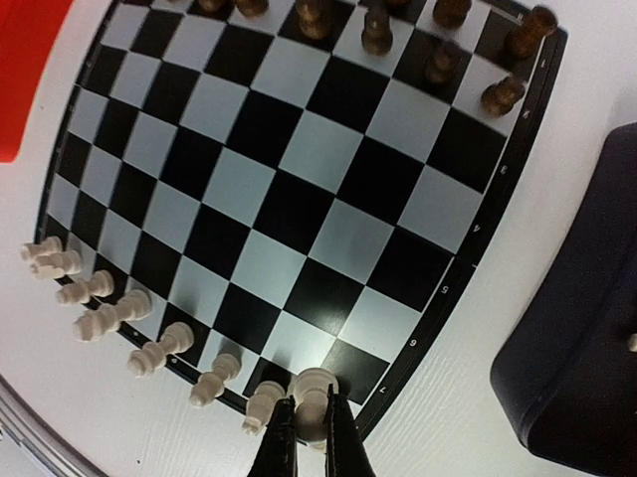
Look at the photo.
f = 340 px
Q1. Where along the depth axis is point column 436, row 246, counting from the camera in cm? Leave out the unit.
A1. 15.5

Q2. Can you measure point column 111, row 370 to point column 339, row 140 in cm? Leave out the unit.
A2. 23.8

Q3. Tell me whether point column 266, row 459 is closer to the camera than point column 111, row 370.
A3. yes

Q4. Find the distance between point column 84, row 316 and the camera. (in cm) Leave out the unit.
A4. 14.4

